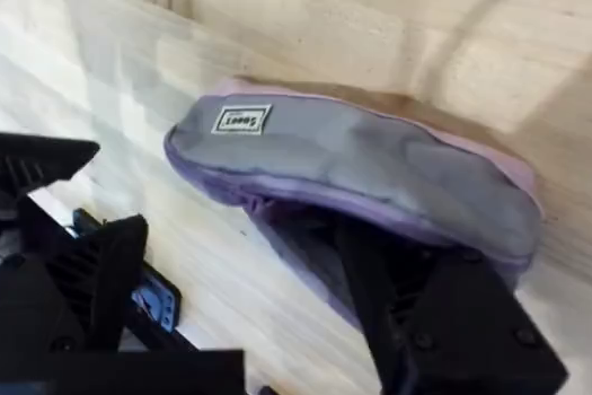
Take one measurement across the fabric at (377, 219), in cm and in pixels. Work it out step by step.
Physical span ≈ 20.5 cm
Edges: (165, 147), (523, 270)
Span in pixels = sqrt((523 - 165)^2 + (270 - 147)^2) = 379 px
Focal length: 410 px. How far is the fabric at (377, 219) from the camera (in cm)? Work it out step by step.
Distance = focal length * physical span / span in pixels = 410 * 20.5 / 379 = 22.2 cm
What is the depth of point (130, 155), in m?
0.438
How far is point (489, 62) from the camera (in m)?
0.207
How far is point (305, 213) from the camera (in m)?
0.219
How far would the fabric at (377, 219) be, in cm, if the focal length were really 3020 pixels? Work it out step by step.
Distance = focal length * physical span / span in pixels = 3020 * 20.5 / 379 = 163.4 cm
